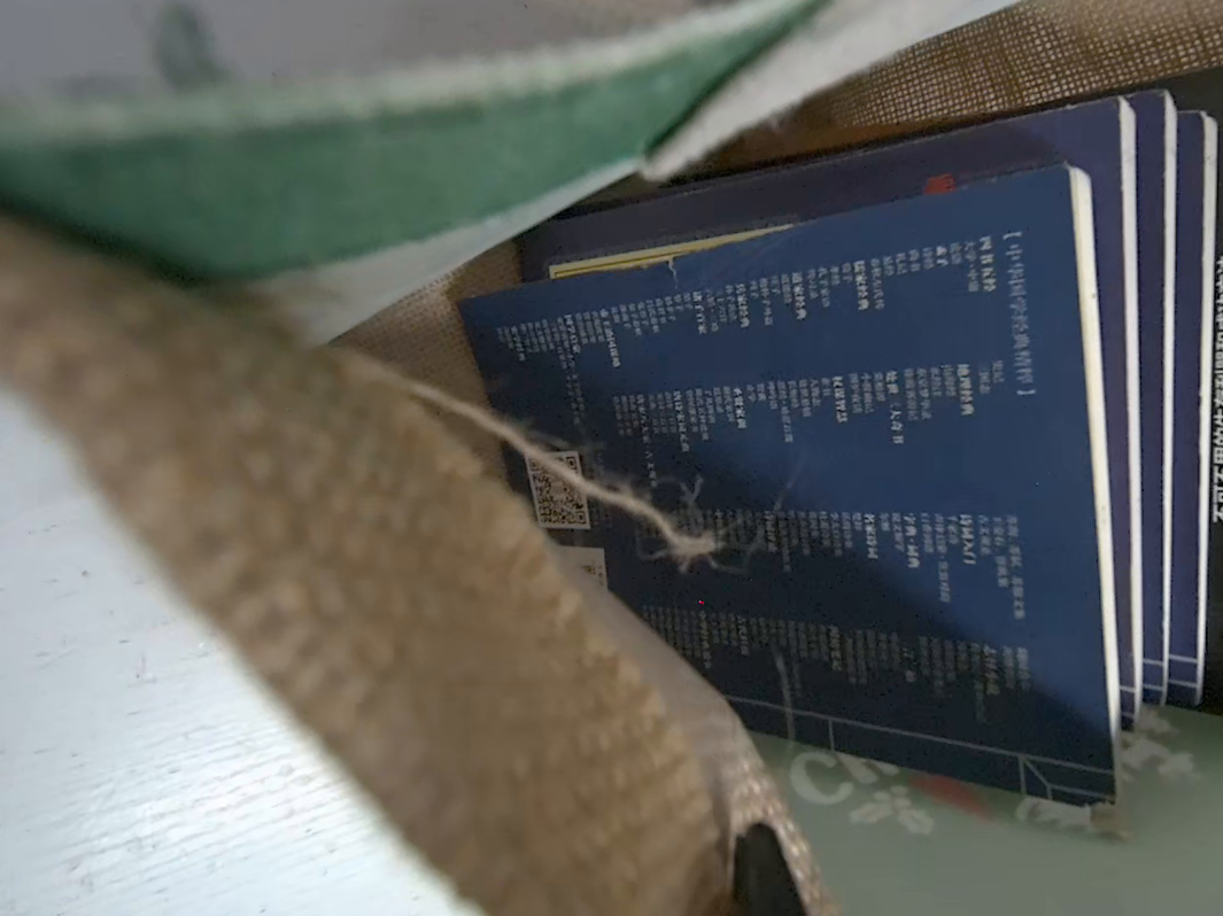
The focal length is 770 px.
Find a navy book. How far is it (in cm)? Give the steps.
Pixel: (840, 386)
Edges: (771, 232), (891, 762)
Apparent span = √((891 - 771)² + (762 - 232)²) = 543 px
Real span ≈ 12.2 cm
Distance = focal length · real span / apparent span = 770 · 12.2 / 543 = 17.3 cm
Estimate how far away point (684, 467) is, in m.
0.196
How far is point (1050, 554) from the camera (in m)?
0.154
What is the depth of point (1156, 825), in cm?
17.1
